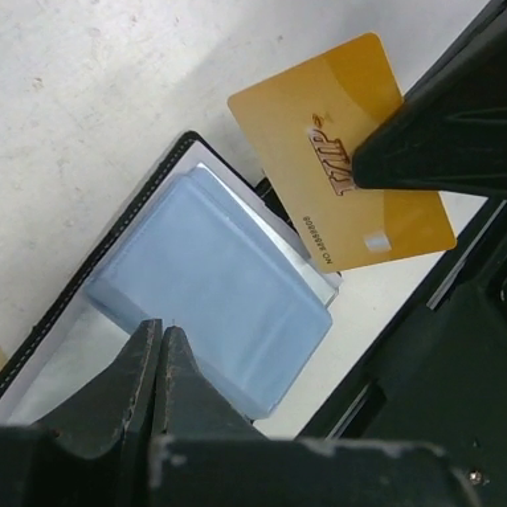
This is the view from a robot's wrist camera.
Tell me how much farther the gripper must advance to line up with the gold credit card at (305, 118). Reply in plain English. Looking down the gripper's axis, the fingertips are behind the gold credit card at (305, 118) by 0.072 meters.
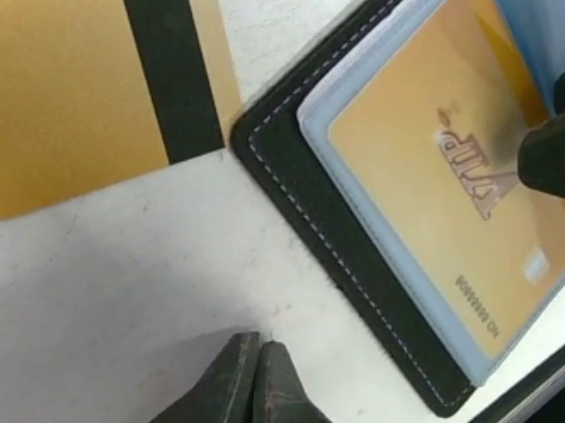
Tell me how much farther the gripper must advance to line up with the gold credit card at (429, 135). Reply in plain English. Looking down the gripper's axis, the fingertips are behind the gold credit card at (429, 135) by 0.045 meters.
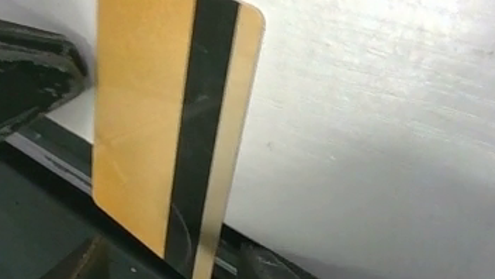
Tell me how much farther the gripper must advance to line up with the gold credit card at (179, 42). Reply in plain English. Looking down the gripper's axis, the fingertips are behind the gold credit card at (179, 42) by 0.029 meters.
